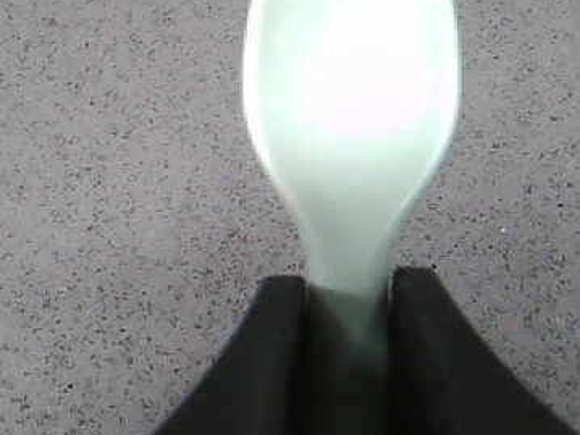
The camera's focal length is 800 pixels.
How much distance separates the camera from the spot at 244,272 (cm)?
37.3 centimetres
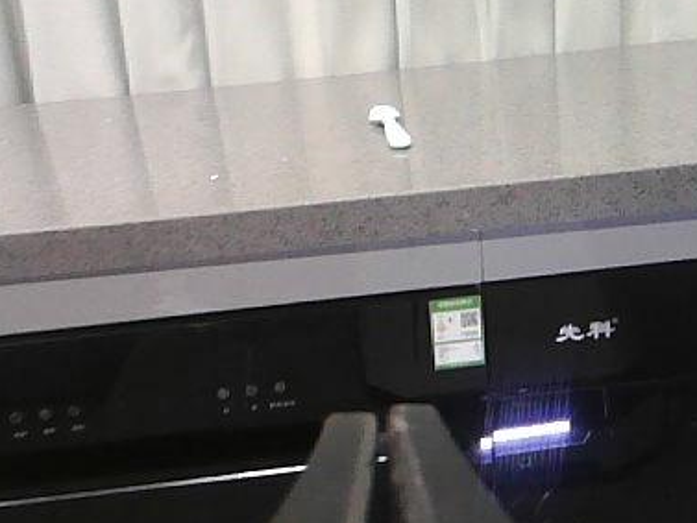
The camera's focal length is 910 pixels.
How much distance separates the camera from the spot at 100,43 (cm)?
130.2 centimetres
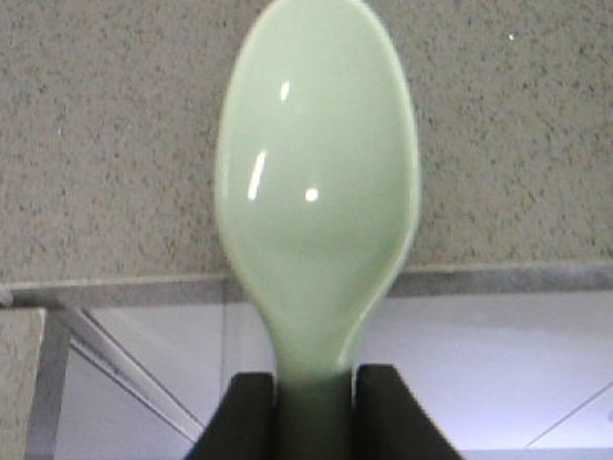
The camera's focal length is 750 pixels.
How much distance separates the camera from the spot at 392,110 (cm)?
12.3 centimetres
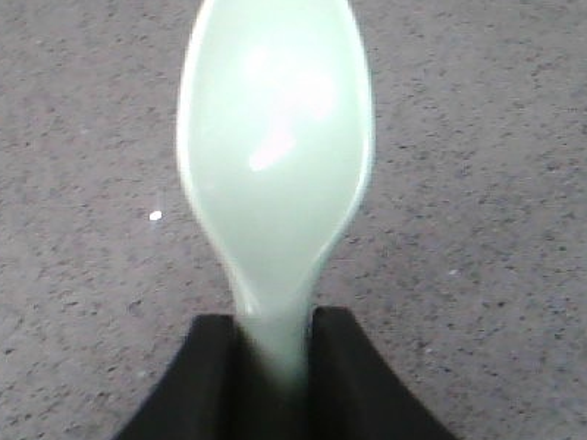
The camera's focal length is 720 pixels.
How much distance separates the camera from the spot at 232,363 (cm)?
11.2 centimetres
